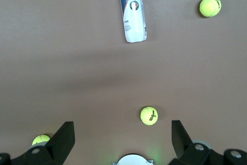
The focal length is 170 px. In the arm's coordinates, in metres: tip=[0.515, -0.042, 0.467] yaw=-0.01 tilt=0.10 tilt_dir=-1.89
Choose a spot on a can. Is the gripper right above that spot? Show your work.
Can: at (132, 7)
Spot straight below the gripper: (133, 52)
Gap right in the image ≈ -0.001 m
Gap up in the image ≈ 0.152 m
Image right, in the arm's axes = (cos(yaw), sin(yaw)) = (cos(-0.01), sin(-0.01)) = (1.000, -0.010)
Image up, in the arm's axes = (-sin(yaw), cos(yaw)) = (0.010, 1.000)
Move = gap right · image right + gap up · image up = -0.001 · (1.000, -0.010) + 0.152 · (0.010, 1.000) = (0.001, 0.152) m
Goal = tip + move = (0.515, -0.042) + (0.001, 0.152) = (0.516, 0.110) m
Distance to move = √(0.001² + 0.152²) = 0.152 m
Lined up (within 0.02 m)? 0.152 ≥ 0.02, so no
